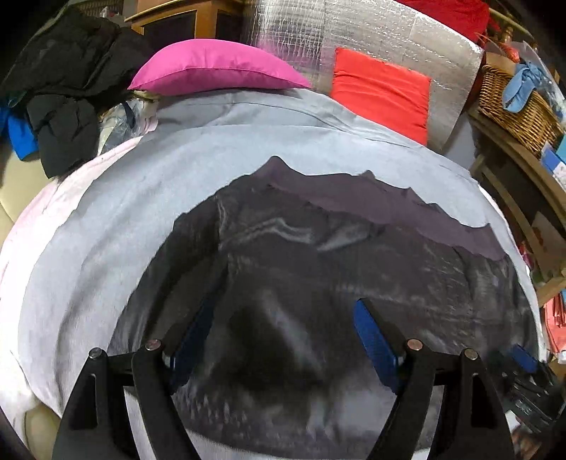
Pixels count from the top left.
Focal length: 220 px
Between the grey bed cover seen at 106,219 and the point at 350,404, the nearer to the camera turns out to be the point at 350,404.
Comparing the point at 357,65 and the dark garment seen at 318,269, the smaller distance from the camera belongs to the dark garment seen at 318,269.
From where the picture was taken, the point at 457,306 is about 140 millimeters away.
